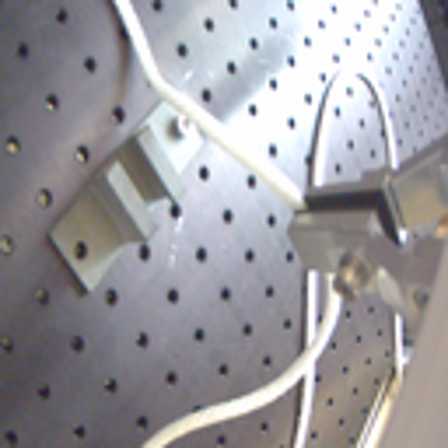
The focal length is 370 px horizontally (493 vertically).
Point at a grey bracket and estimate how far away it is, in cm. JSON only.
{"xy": [117, 211], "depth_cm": 15.9}
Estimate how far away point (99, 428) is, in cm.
16.8
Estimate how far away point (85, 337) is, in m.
0.166
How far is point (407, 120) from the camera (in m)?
0.346
